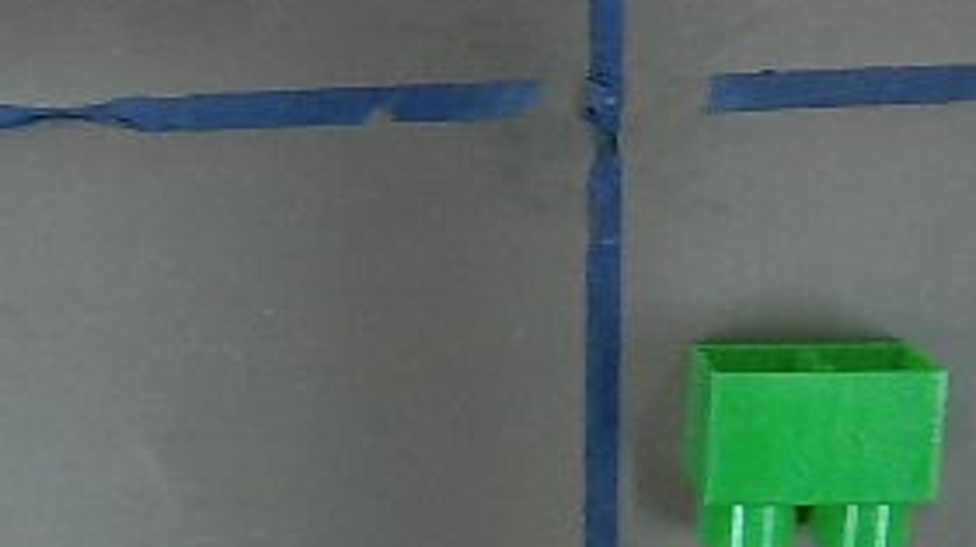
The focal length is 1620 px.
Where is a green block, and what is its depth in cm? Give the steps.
Position in the image: (803, 433)
Edges: (688, 451), (939, 451)
Apparent size = 939 - 688 = 251 px
True size ≈ 6.6 cm
Distance = focal length · true size / apparent size = 1620 · 6.6 / 251 = 42.6 cm
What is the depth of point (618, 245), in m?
0.45
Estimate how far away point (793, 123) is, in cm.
44.2
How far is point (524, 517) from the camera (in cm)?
46.8
